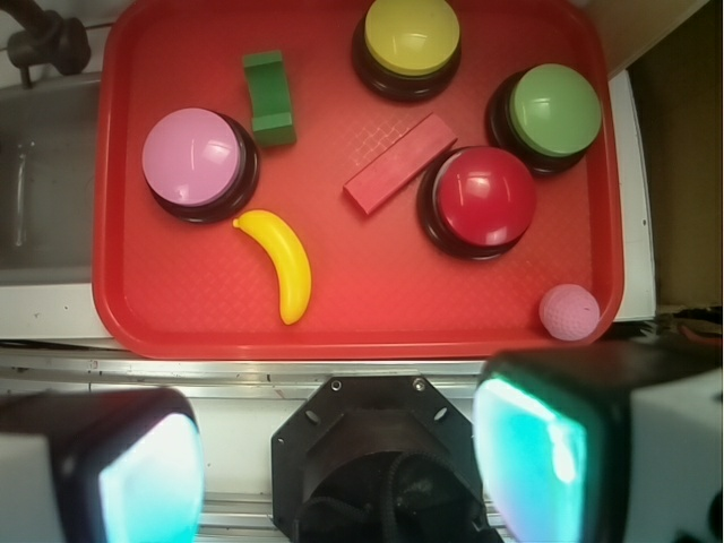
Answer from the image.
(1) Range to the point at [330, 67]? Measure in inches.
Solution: 11.5
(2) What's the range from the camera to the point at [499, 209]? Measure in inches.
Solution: 10.2
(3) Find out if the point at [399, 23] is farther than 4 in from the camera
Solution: yep
